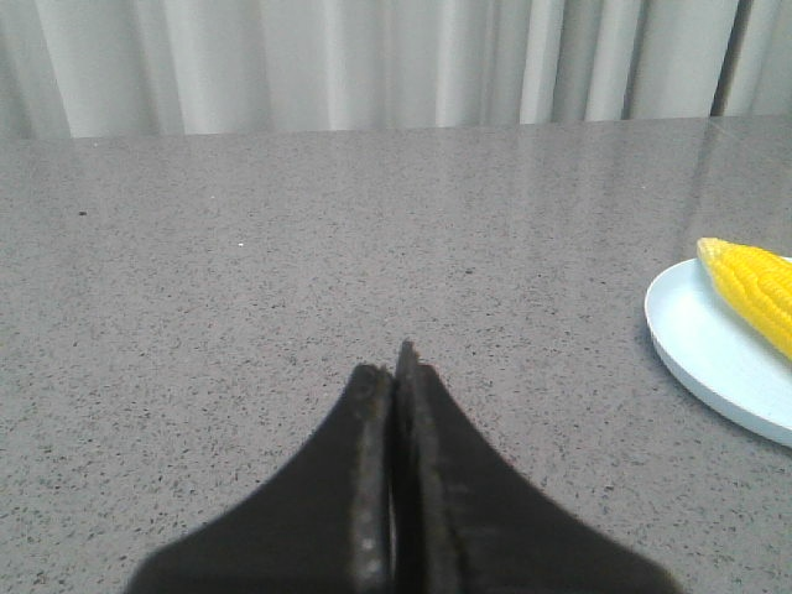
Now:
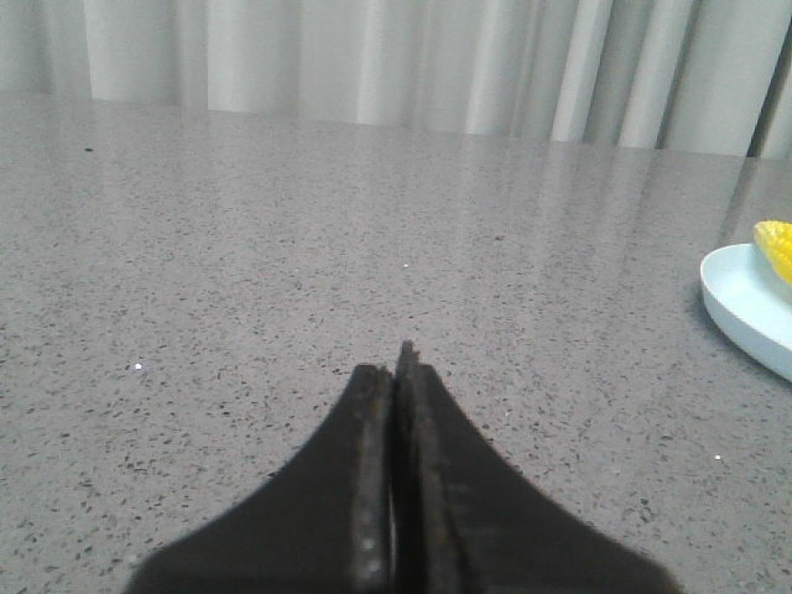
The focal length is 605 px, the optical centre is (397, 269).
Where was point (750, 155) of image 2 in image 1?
[713, 113]
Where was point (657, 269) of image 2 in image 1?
[613, 288]
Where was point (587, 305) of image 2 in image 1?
[547, 344]
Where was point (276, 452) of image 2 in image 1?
hidden
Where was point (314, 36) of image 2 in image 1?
[278, 48]
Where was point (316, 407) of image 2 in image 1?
hidden
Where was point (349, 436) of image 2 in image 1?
on the gripper
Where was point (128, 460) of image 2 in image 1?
hidden
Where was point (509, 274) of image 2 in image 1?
[478, 316]
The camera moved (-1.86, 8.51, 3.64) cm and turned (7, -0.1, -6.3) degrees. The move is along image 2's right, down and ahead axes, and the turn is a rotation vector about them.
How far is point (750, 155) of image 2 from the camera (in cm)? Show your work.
Same point in image 1: (713, 113)
Lens distortion: small
Without the rotation = (713, 113) rotated by (-7, 0.1, 6.3) degrees = (719, 224)
Parallax in y = 224 − 155 = 69 px
Pixels from centre = 224 − 269 = -45 px
Depth = (focal length × move down − pixels from centre × move ahead) / parallax = (605 × 8.51 − (-45) × 3.64) / 69 = (5148.55 − (-163.8)) / 69 = 5312.35 / 69 = 77.0 cm
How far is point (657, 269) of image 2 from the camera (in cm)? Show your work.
Same point in image 1: (613, 288)
Lens distortion: small
Without the rotation = (613, 288) rotated by (-7, 0.1, 6.3) degrees = (610, 387)
Parallax in y = 387 − 269 = 118 px
Pixels from centre = 387 − 269 = 118 px
Depth = (focal length × move down − pixels from centre × move ahead) / parallax = (605 × 8.51 − 118 × 3.64) / 118 = (5148.55 − 429.52) / 118 = 4719.03 / 118 = 40.0 cm
